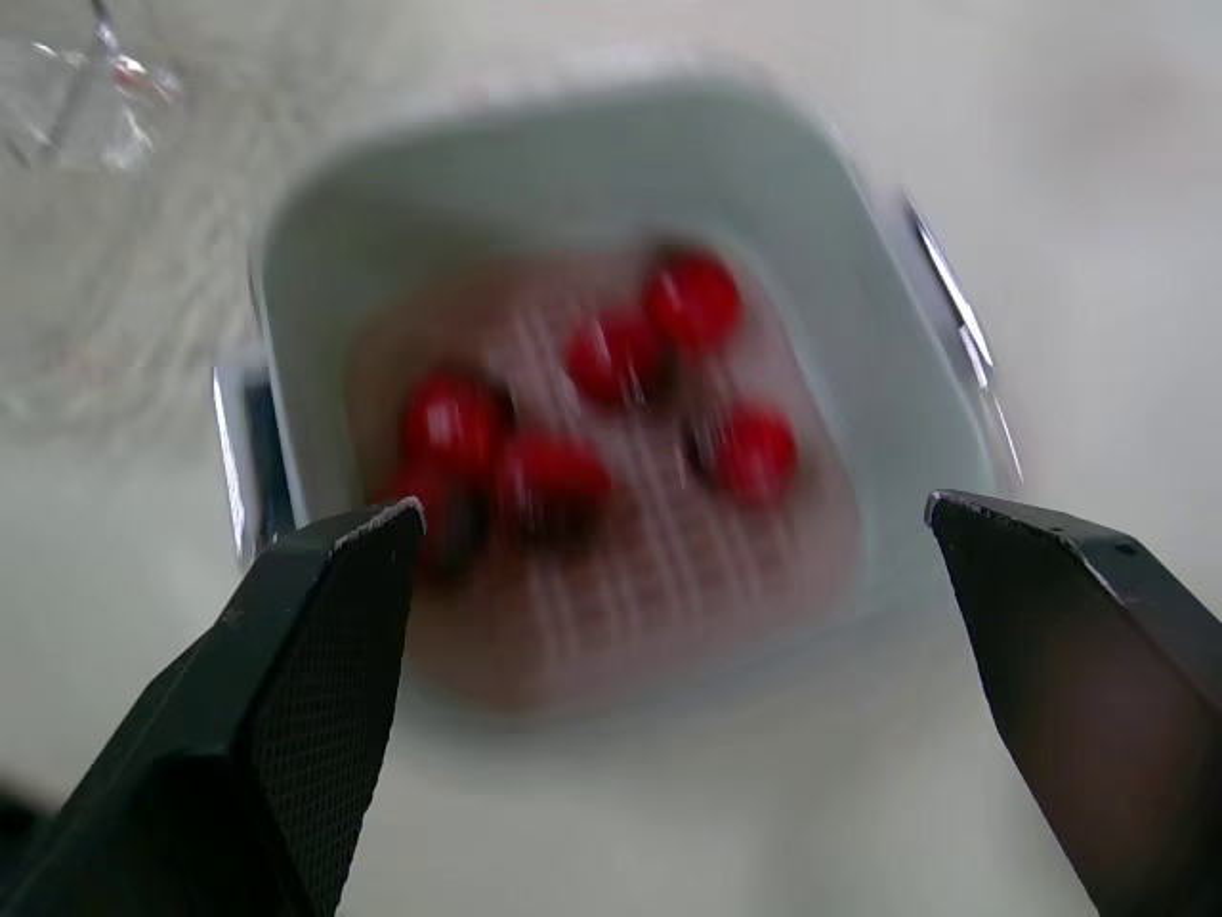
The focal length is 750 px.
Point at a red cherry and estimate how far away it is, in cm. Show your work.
Location: (694, 300)
Opposite edges: (660, 264), (730, 334)
Apparent size = √((730 − 660)² + (334 − 264)²) = 99 px
Physical size ≈ 2.8 cm
Depth = focal length × physical size ÷ apparent size = 750 × 2.8 ÷ 99 = 21.2 cm
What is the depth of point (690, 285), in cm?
20.4
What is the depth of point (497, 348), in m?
0.217
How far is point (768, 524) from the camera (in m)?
0.206
